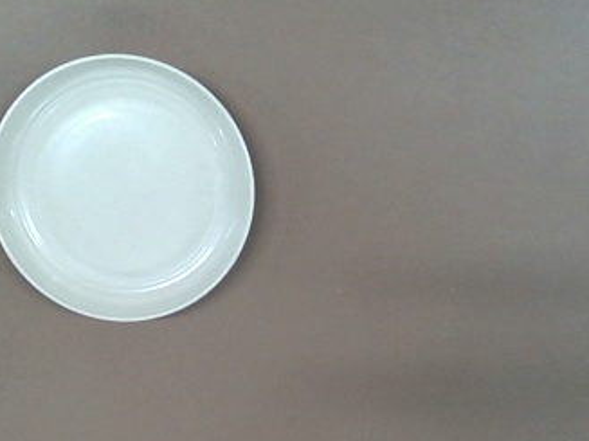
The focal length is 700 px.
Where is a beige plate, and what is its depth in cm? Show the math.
Location: (121, 188)
Opposite edges: (120, 54), (120, 321)
Size in the image = 321 - 54 = 267 px
Actual size: about 19.8 cm
Distance from the camera = focal length * actual size / size in the image = 700 * 19.8 / 267 = 51.9 cm
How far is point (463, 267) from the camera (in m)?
0.560
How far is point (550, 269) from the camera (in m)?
0.561
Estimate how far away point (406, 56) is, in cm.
51.4
